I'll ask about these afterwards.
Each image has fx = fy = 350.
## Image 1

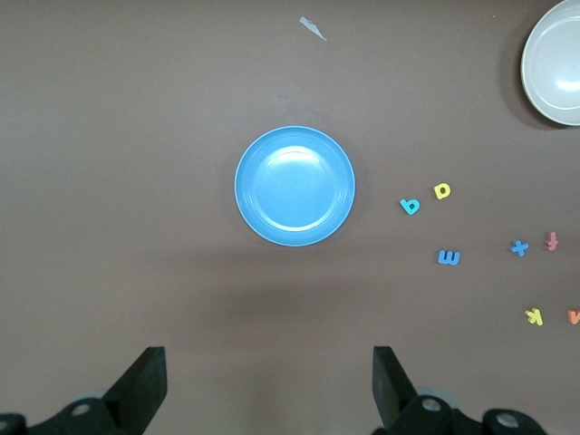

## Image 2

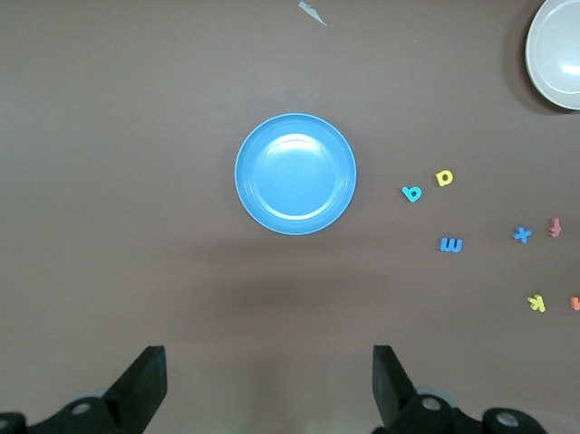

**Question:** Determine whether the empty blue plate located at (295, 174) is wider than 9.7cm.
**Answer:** yes

